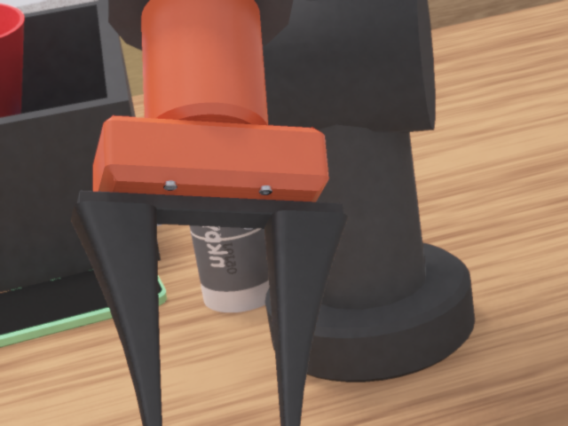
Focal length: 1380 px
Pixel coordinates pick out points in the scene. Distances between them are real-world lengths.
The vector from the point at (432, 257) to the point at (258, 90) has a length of 35.1 cm.
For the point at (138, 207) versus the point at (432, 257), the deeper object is the point at (432, 257).
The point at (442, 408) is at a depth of 74.4 cm.
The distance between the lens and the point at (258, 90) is 50.5 cm.
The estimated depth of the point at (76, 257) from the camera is 96.4 cm.
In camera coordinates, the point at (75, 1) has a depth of 542.5 cm.
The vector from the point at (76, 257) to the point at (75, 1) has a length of 459.2 cm.
